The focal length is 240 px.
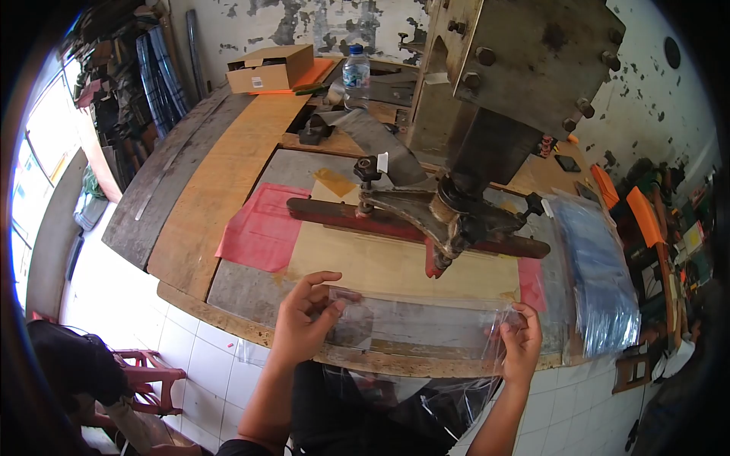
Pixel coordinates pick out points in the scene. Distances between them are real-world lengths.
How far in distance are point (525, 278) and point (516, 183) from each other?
299 mm

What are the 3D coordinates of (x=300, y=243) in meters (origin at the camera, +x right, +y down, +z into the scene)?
(-0.128, 0.031, 0.408)

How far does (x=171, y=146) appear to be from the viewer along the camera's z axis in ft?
1.752

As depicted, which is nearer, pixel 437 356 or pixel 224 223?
pixel 437 356

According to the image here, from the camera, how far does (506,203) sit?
19.25 inches

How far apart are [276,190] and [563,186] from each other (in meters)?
0.848

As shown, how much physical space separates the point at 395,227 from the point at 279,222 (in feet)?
0.737

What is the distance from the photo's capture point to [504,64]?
112 mm

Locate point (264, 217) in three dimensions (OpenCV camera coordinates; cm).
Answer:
(-21.1, -1.7, 42.7)

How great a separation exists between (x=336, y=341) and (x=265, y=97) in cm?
77.2

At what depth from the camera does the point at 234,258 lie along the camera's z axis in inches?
14.81

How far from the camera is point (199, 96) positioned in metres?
1.295

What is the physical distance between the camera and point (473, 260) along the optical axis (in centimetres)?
41.3

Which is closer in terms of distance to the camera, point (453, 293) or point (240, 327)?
point (240, 327)

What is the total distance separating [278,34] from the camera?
110.3 centimetres

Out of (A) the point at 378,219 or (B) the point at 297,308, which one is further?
(A) the point at 378,219

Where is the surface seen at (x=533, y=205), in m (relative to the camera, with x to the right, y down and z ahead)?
(0.220, -0.027, 0.262)

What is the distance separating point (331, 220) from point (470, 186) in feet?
0.698

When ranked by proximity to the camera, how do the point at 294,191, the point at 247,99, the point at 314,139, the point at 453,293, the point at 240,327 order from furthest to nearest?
the point at 247,99 > the point at 314,139 > the point at 294,191 > the point at 453,293 > the point at 240,327

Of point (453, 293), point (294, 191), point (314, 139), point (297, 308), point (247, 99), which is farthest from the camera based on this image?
point (247, 99)

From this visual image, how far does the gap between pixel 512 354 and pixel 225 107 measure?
107.4 centimetres

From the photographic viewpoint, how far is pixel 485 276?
1.307ft

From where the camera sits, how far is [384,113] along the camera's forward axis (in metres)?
0.631
